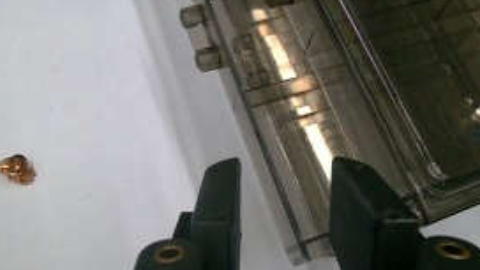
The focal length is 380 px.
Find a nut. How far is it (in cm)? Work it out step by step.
Location: (16, 168)
Edge pixels: (9, 180), (24, 156)
Span in the image = sqrt((24 - 9)^2 + (180 - 156)^2) = 28 px
Physical span ≈ 1.5 cm
Distance = focal length * physical span / span in the image = 380 * 1.5 / 28 = 20.4 cm
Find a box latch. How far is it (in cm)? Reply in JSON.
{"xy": [202, 37], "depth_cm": 18.3}
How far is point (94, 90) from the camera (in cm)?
22.8
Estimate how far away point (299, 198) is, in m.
0.216
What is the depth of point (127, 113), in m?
0.224
